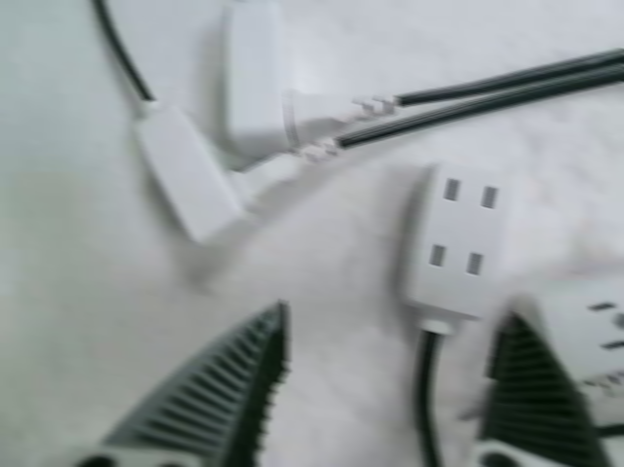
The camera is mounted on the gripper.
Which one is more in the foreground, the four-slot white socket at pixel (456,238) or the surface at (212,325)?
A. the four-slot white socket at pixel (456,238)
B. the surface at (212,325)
A. the four-slot white socket at pixel (456,238)
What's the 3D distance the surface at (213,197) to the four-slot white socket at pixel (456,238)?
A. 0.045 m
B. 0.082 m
B. 0.082 m
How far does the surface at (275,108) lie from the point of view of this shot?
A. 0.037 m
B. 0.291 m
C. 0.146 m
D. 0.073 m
C. 0.146 m
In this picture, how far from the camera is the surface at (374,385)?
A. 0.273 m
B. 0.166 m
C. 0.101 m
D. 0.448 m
B. 0.166 m
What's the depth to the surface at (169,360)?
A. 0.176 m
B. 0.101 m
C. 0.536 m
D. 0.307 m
A. 0.176 m
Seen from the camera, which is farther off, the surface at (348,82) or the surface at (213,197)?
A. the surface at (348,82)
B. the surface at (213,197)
A. the surface at (348,82)
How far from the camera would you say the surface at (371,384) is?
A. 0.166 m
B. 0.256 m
A. 0.166 m
